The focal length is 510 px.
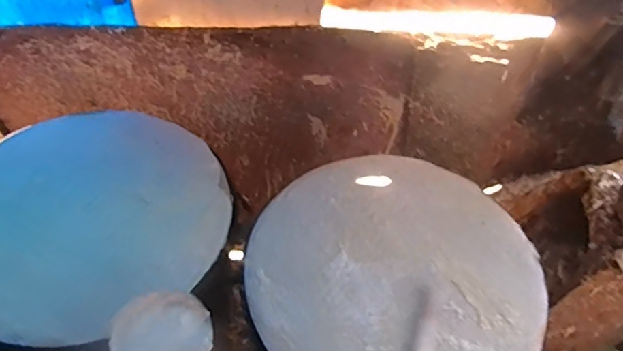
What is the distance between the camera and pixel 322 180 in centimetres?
73.0

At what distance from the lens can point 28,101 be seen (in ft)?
3.38

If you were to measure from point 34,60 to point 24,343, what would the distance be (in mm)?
581

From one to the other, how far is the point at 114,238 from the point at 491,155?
738 mm

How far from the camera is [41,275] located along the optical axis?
621 millimetres

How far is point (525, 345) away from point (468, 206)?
205 mm

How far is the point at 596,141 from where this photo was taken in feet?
3.21

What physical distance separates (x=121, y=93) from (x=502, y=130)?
2.421ft

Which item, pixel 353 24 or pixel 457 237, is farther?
pixel 353 24

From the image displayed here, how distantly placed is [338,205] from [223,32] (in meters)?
0.38

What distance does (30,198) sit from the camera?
0.68 metres

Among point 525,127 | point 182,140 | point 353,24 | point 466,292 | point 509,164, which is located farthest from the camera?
point 509,164

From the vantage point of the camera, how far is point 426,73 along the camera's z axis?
901 millimetres

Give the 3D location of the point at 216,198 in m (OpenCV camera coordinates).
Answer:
(-0.134, 0.034, 0.714)

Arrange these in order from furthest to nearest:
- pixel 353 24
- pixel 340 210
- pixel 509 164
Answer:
1. pixel 509 164
2. pixel 353 24
3. pixel 340 210

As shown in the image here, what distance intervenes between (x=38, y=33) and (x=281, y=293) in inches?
25.82

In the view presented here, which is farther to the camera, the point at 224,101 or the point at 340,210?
the point at 224,101

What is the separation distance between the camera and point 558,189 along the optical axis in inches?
32.47

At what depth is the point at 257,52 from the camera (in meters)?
0.90

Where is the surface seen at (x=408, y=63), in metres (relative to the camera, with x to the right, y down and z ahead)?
(0.167, -0.193, 0.893)

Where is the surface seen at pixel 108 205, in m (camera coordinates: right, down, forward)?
(-0.276, 0.042, 0.689)

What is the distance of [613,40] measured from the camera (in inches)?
29.51
